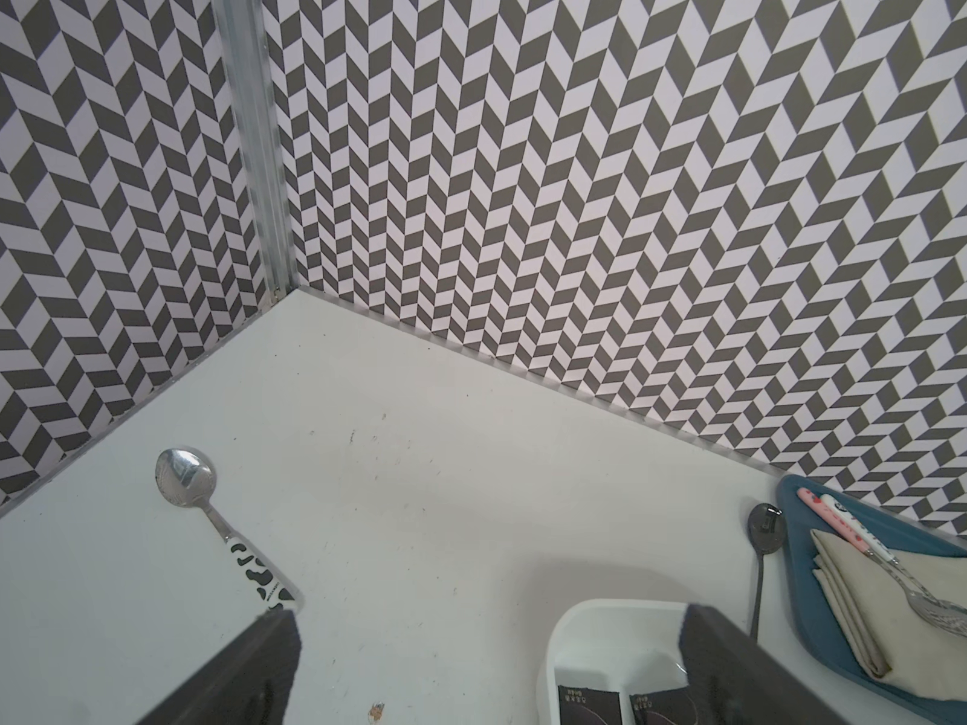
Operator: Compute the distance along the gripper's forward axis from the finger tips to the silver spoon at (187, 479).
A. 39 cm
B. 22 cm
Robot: B
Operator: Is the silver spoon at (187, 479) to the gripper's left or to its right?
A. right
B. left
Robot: B
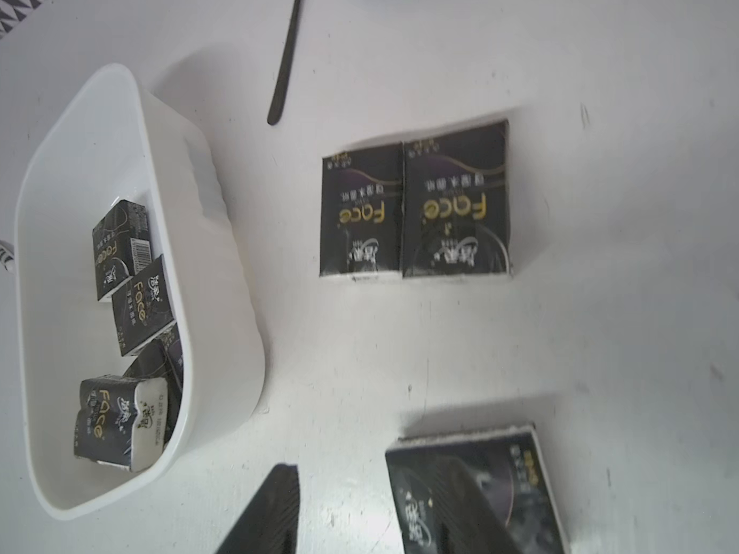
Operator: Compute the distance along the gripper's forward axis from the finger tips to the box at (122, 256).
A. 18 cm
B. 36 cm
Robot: A
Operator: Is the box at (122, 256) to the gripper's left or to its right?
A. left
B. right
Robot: A
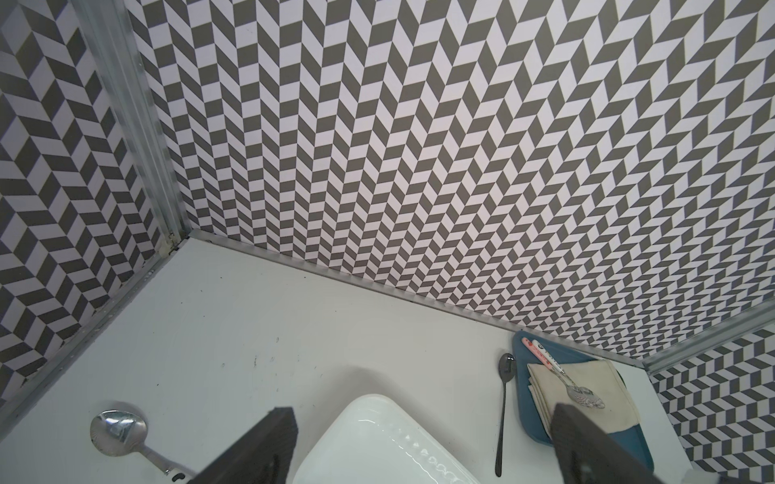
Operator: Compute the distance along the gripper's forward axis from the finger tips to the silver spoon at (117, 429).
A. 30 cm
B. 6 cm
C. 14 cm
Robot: C
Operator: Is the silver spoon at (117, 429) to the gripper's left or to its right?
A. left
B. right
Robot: A
